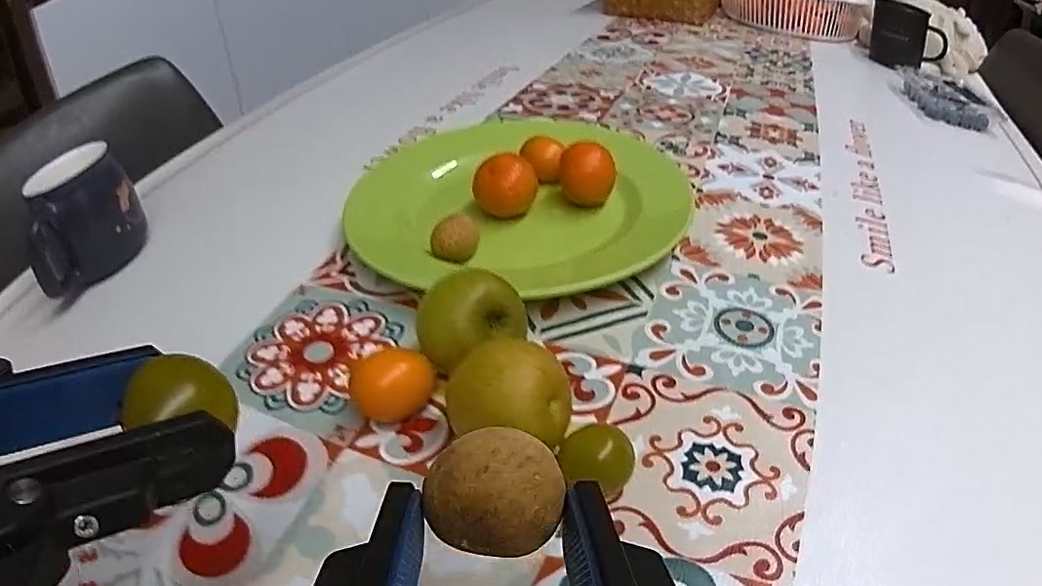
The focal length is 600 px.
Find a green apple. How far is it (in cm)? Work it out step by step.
Pixel: (472, 317)
Edges: (418, 340), (516, 292)
Apparent span = √((516 − 418)² + (340 − 292)²) = 109 px
Actual span ≈ 4.8 cm
Distance from the camera = focal length × actual span ÷ apparent span = 600 × 4.8 ÷ 109 = 26.4 cm
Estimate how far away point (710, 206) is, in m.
0.385
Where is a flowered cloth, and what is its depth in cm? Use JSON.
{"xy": [729, 330], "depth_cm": 29.4}
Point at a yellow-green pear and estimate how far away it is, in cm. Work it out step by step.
Pixel: (511, 389)
Edges: (447, 381), (571, 399)
Apparent span = √((571 − 447)² + (399 − 381)²) = 125 px
Actual span ≈ 4.9 cm
Distance from the camera = focal length × actual span ÷ apparent span = 600 × 4.9 ÷ 125 = 23.5 cm
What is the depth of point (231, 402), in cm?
12.9
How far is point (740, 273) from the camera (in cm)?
32.9
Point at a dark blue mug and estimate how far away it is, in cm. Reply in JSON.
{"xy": [85, 218], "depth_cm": 35.6}
